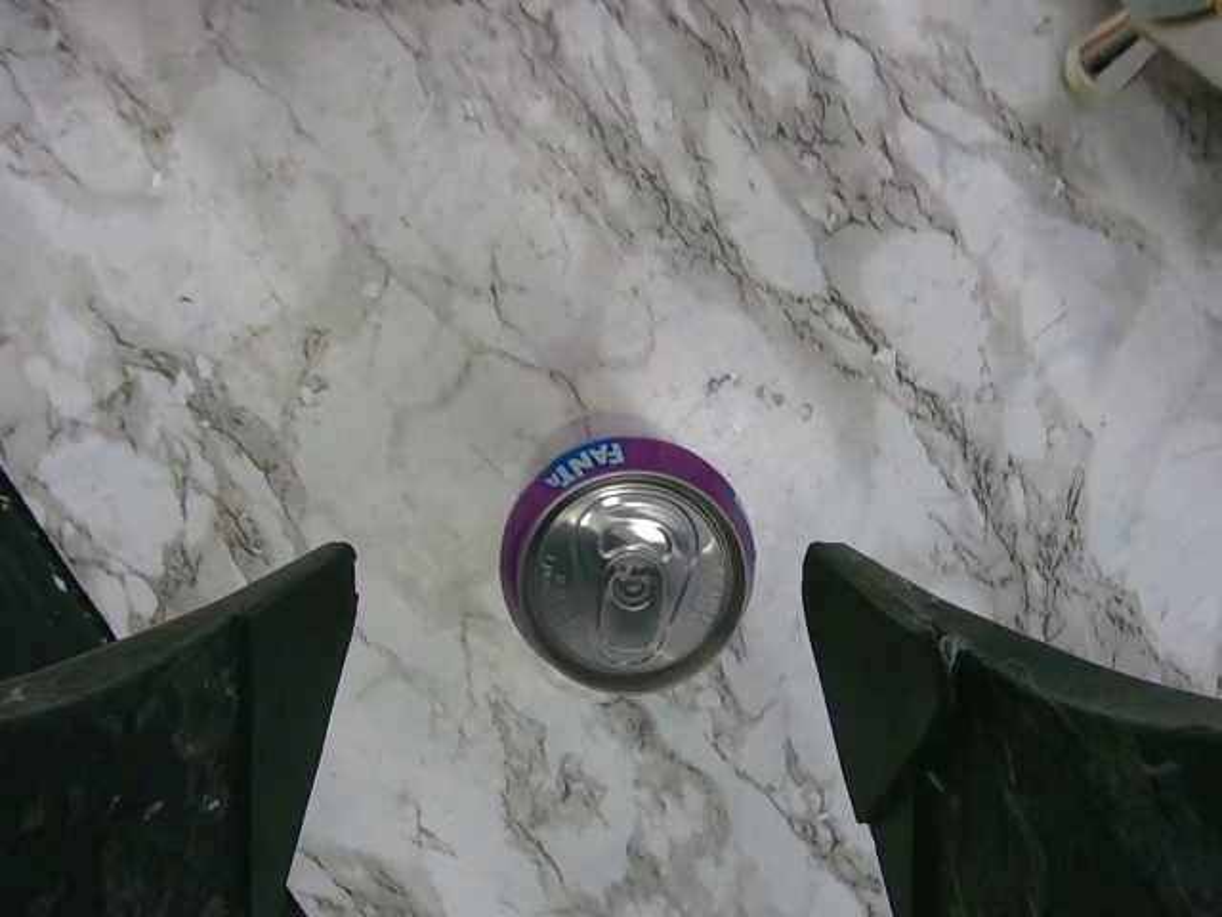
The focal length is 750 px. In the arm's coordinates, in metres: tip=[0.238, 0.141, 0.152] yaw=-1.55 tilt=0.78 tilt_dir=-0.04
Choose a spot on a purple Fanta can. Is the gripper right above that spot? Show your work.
Purple Fanta can: at (625, 545)
Spot straight below the gripper: (576, 530)
Gap right in the picture ≈ 0.011 m
Gap up in the picture ≈ -0.003 m
Picture right, in the arm's axes = (cos(yaw), sin(yaw)) = (cos(-1.55), sin(-1.55)) = (0.021, -1.000)
Picture up, in the arm's axes = (-sin(yaw), cos(yaw)) = (1.000, 0.021)
Move = gap right × picture right + gap up × picture up = 0.011 × (0.021, -1.000) + (-0.003) × (1.000, 0.021) = (-0.003, -0.011) m
Target = tip + move = (0.238, 0.141) + (-0.003, -0.011) = (0.235, 0.130) m
Distance to move = √((-0.003)² + (-0.011)²) = 0.011 m
Lined up (within 0.02 m)? 0.011 < 0.02, so yes
